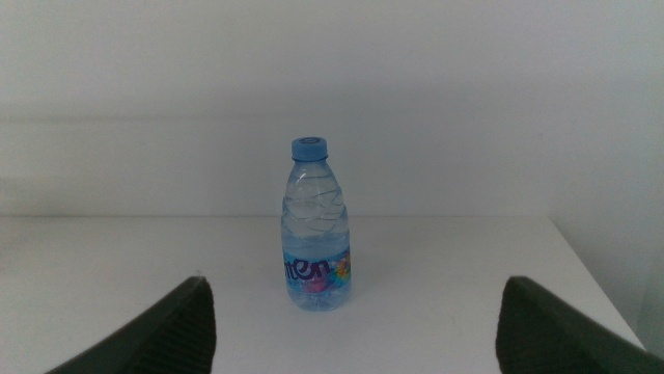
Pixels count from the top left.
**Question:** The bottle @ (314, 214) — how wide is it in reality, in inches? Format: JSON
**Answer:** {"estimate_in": 2.4}

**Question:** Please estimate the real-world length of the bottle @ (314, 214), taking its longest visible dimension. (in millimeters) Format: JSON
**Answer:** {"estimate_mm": 165}

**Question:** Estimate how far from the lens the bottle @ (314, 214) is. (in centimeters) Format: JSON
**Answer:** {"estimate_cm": 42.3}

